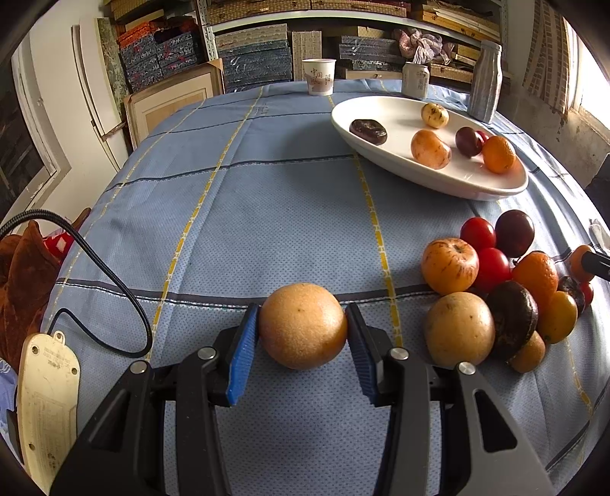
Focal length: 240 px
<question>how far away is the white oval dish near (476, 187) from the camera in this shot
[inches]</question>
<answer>5.6 inches from the camera.</answer>
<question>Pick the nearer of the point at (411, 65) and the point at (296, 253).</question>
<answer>The point at (296, 253) is closer to the camera.</answer>
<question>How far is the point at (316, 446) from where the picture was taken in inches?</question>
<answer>I'd say 3.4 inches.</answer>
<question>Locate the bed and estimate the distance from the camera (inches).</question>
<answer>I can't tell, because I don't see any bed.</answer>
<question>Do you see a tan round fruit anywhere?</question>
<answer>Yes.</answer>
